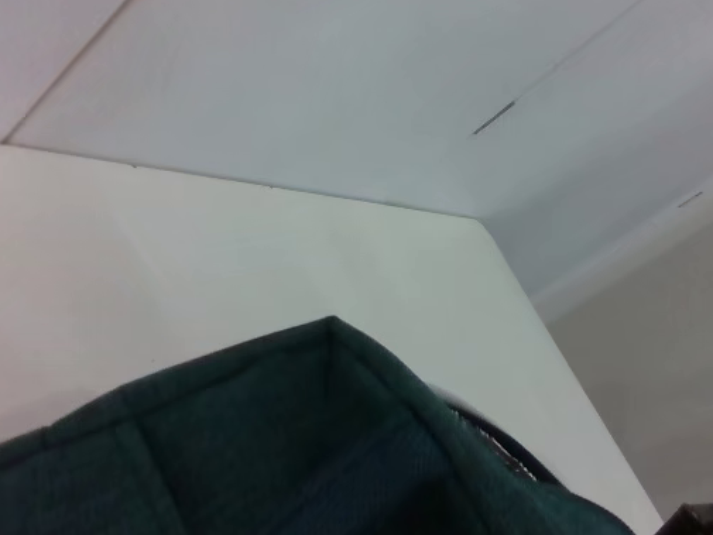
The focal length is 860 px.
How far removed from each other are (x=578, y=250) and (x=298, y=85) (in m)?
0.831

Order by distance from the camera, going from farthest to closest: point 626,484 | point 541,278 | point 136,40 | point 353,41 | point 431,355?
point 541,278, point 626,484, point 431,355, point 353,41, point 136,40

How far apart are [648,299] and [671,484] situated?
352 mm

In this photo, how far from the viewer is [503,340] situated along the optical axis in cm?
81.3

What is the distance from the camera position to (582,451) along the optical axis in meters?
0.814

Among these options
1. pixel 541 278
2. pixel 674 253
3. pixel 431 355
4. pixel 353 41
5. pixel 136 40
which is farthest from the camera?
pixel 674 253

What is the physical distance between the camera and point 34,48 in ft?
1.342

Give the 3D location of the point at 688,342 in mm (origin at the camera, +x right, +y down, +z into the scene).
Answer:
(607, 137, 1568)

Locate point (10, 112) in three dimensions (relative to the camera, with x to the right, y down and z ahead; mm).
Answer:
(-173, -78, 440)

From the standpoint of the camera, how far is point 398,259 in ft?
2.425

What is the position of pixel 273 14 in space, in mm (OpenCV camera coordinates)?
(-44, -135, 464)

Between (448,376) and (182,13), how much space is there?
374mm

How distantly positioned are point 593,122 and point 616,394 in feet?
3.057

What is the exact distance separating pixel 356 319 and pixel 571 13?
0.267 metres

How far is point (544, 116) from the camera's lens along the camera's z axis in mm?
759

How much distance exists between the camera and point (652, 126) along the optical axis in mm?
924

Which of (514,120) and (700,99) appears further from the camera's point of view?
(700,99)

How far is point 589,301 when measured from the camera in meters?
1.635

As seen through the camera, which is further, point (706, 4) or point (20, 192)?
point (706, 4)

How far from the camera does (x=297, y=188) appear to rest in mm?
664

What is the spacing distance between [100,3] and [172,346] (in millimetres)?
178

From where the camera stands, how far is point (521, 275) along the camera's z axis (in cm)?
125.7
